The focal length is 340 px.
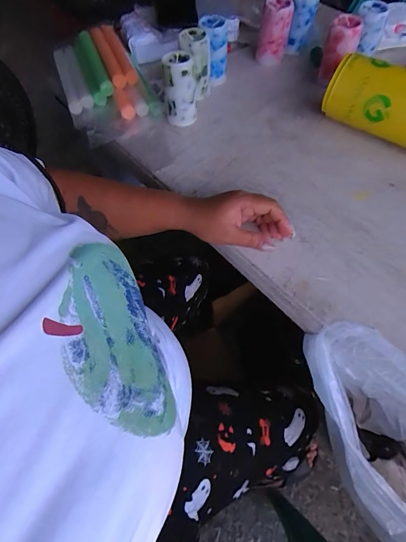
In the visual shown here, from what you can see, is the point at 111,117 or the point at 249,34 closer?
the point at 111,117

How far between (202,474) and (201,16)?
0.692 metres

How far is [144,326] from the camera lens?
11.42 inches

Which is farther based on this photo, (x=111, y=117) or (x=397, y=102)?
(x=111, y=117)

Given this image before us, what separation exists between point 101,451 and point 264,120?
1.736 feet

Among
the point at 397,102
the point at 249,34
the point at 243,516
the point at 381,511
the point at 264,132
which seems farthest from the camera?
the point at 243,516

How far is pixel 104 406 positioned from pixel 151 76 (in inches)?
24.15

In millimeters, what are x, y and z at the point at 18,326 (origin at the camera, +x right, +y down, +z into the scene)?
(-113, 34, 205)

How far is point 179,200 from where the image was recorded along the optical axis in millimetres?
416

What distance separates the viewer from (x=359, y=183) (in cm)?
48.8

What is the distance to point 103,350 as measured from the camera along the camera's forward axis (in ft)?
0.818

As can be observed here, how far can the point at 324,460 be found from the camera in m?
0.977

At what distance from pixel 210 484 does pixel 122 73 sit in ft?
2.100

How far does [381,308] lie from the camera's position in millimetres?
395

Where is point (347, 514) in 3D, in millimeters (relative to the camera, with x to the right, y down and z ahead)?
(379, 637, 908)

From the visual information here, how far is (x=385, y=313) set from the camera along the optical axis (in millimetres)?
393

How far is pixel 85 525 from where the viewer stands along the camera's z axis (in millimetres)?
184

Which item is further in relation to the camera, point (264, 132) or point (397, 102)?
point (264, 132)

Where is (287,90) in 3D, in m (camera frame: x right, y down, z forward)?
(0.152, -0.323, 0.592)

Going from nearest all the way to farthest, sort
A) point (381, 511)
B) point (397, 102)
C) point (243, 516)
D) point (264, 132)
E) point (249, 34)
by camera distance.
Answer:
point (381, 511)
point (397, 102)
point (264, 132)
point (249, 34)
point (243, 516)

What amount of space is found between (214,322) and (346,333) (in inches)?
22.46

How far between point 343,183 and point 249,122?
7.43 inches

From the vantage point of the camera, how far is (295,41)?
24.35 inches
